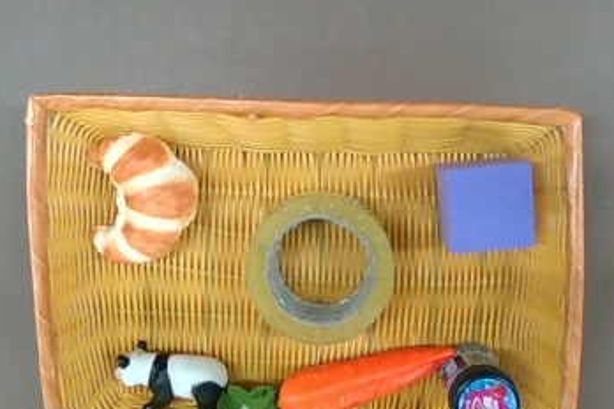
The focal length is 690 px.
Which side edge of the image is the croissant not nearer to than the tape, right or left?
(1) right
(2) left

(1) right

Reading the photo as a north-up map, which of the tape or the croissant would you reach first when walking in from its northern edge?
(1) the croissant
(2) the tape

(1) the croissant

Viewing this photo upside down, on which side of the croissant does the tape appear: left or right?
(1) right
(2) left

(2) left

Trimming the image from the top edge downward, which of the croissant or the tape stays visible longer?
(1) the croissant
(2) the tape

(2) the tape

